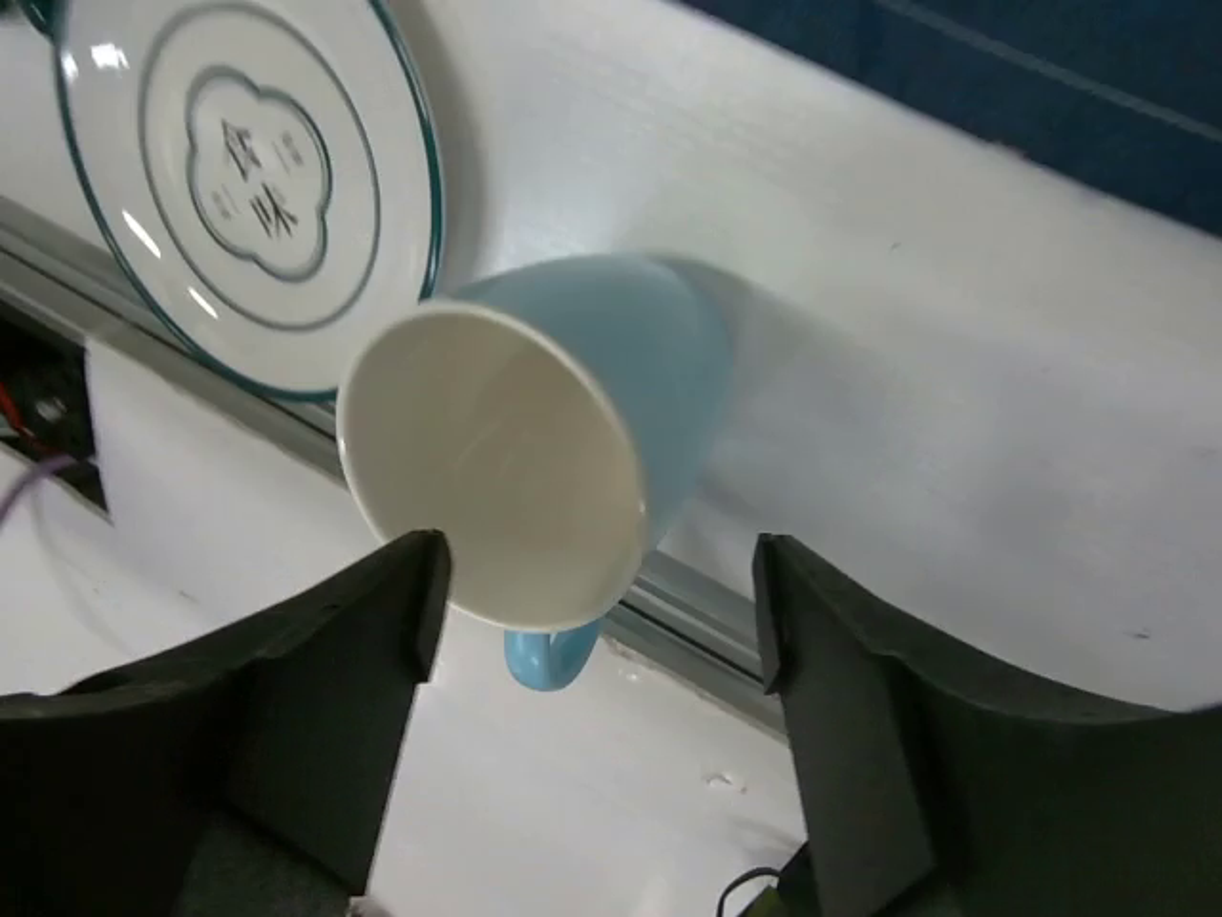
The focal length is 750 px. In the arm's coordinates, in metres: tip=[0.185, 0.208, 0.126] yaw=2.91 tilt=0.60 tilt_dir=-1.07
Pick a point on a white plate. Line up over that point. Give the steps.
White plate: at (252, 142)
Where the gripper would land: (644, 499)
Gap right in the picture: about -0.196 m
Gap up in the picture: about 0.067 m
Picture right, in the arm's axes = (cos(yaw), sin(yaw)) = (cos(2.91), sin(2.91)) = (-0.973, 0.230)
Picture up, in the arm's axes = (-sin(yaw), cos(yaw)) = (-0.230, -0.973)
Move = gap right * picture right + gap up * picture up = -0.196 * (-0.973, 0.230) + 0.067 * (-0.230, -0.973) = (0.175, -0.110) m
Goal = tip + move = (0.185, 0.208) + (0.175, -0.110) = (0.360, 0.098) m
Distance to move = sqrt(0.175^2 + (-0.110)^2) = 0.207 m
Lined up already (within 0.02 m)? 0.207 >= 0.02, so no
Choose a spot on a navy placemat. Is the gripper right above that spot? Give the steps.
Navy placemat: at (1100, 90)
Where the gripper would land: (644, 499)
Gap right in the picture: about 0.078 m
Gap up in the picture: about 0.083 m
Picture right, in the arm's axes = (cos(yaw), sin(yaw)) = (cos(2.91), sin(2.91)) = (-0.973, 0.230)
Picture up, in the arm's axes = (-sin(yaw), cos(yaw)) = (-0.230, -0.973)
Move = gap right * picture right + gap up * picture up = 0.078 * (-0.973, 0.230) + 0.083 * (-0.230, -0.973) = (-0.095, -0.063) m
Goal = tip + move = (0.185, 0.208) + (-0.095, -0.063) = (0.090, 0.145) m
Distance to move = sqrt((-0.095)^2 + (-0.063)^2) = 0.114 m
Lined up (within 0.02 m)? 0.114 >= 0.02, so no
